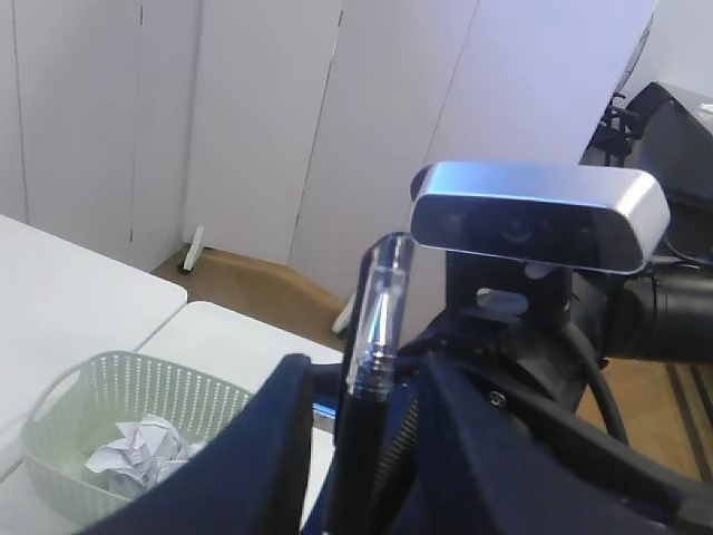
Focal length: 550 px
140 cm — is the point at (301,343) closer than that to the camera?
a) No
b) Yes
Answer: b)
